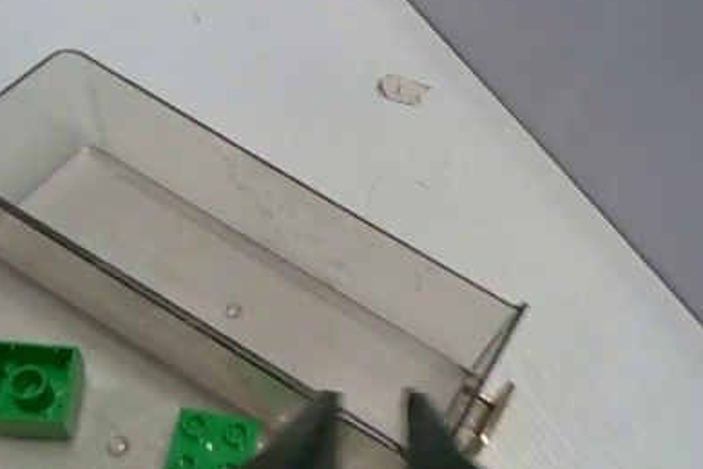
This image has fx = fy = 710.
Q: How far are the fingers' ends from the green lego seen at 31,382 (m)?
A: 0.186 m
